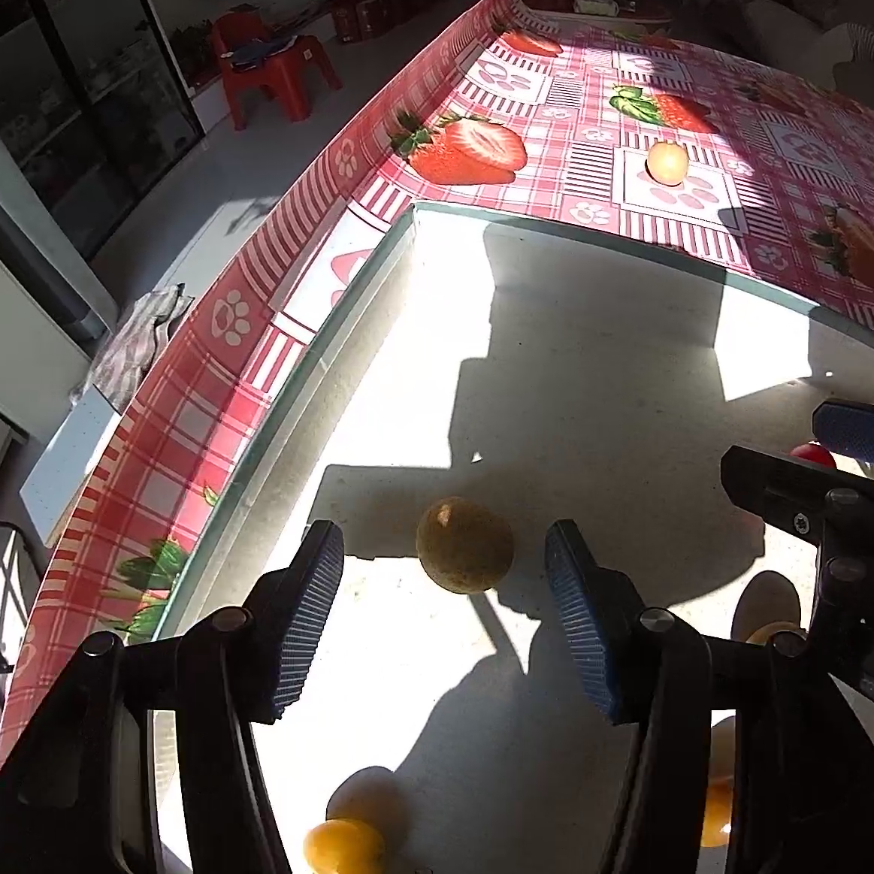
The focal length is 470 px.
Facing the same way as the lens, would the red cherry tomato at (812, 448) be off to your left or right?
right

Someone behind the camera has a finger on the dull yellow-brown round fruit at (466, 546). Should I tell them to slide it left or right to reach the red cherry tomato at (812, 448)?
right

